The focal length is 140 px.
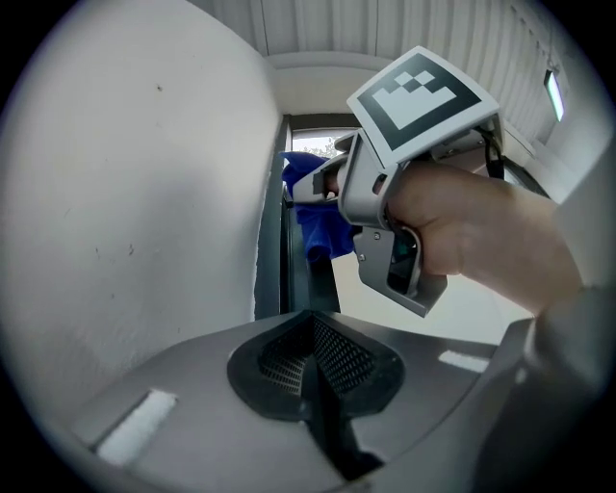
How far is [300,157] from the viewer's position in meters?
0.148

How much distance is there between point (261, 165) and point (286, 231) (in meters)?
0.151

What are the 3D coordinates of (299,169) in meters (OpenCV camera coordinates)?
(-0.012, -0.083, 0.155)

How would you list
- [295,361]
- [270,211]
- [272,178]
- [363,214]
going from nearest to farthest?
[295,361], [363,214], [270,211], [272,178]

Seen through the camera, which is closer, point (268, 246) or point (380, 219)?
point (380, 219)

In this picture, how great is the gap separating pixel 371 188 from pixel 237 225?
13.5 centimetres

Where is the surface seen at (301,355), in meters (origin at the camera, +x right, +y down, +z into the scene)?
(-0.005, 0.066, 0.072)

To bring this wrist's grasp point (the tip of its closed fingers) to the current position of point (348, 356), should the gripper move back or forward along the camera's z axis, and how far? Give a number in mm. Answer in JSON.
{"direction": "back", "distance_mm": 55}

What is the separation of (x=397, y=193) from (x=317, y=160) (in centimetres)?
11.0

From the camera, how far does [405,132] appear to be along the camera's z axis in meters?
0.059

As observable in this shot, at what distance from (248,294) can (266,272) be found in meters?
0.036

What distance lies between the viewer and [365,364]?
0.046 m

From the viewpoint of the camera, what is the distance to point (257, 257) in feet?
0.615

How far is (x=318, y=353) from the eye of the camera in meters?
0.077

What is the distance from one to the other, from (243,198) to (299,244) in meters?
0.097

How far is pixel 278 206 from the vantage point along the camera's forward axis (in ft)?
0.780

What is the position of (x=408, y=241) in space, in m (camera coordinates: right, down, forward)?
(0.067, -0.001, 0.088)

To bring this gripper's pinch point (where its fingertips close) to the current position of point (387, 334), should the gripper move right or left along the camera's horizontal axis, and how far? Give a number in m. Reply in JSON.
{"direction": "right", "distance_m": 0.025}

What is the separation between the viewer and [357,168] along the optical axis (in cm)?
9.0

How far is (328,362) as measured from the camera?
6.7 centimetres

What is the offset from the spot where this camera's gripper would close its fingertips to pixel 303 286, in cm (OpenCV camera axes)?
(-1.6, -0.1, 6.2)

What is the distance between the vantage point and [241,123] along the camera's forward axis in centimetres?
16.9

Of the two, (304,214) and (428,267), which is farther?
(304,214)

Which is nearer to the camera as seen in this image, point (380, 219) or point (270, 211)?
point (380, 219)

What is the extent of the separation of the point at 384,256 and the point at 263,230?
0.171m

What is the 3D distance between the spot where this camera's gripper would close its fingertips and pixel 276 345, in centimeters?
6.0

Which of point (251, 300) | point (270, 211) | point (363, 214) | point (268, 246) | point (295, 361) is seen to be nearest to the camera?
point (295, 361)
